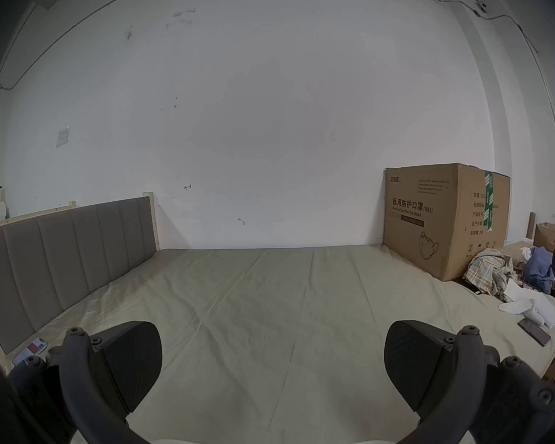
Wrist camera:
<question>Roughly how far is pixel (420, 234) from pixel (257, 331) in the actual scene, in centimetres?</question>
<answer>87.4 centimetres</answer>
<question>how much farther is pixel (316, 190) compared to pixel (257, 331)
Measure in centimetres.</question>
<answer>70.2 centimetres</answer>
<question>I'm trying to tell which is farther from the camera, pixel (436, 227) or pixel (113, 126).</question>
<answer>pixel (113, 126)</answer>
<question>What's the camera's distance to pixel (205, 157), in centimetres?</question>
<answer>114.3 centimetres</answer>
